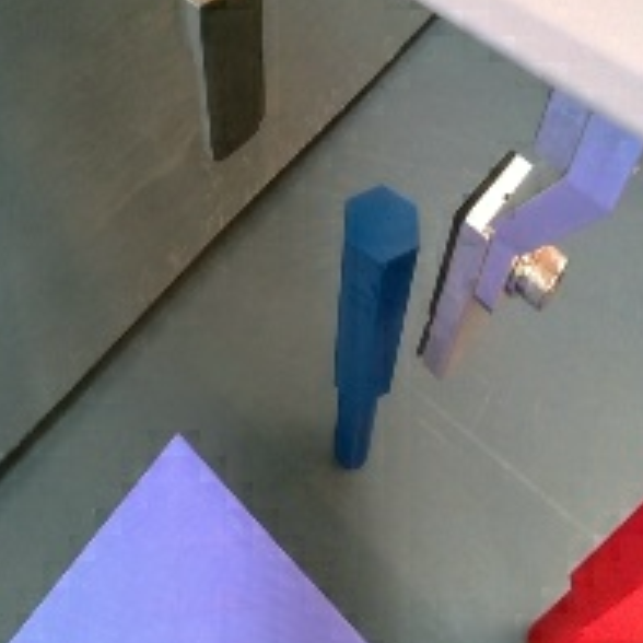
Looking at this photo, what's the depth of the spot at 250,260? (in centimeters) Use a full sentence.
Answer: The spot at 250,260 lies at roughly 26.7 centimeters from the camera.
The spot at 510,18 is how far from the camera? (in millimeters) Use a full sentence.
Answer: The spot at 510,18 has a depth from the camera of 68 millimeters.
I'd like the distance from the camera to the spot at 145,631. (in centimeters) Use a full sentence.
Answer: The estimated depth of the spot at 145,631 from the camera is 13.3 centimeters.
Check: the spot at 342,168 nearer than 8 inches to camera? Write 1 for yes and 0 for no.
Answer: 0
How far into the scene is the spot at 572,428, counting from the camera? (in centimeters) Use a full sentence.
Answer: Looking through the camera, the spot at 572,428 is about 22.8 centimeters away.
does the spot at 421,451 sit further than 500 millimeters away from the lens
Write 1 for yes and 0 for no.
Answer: 0
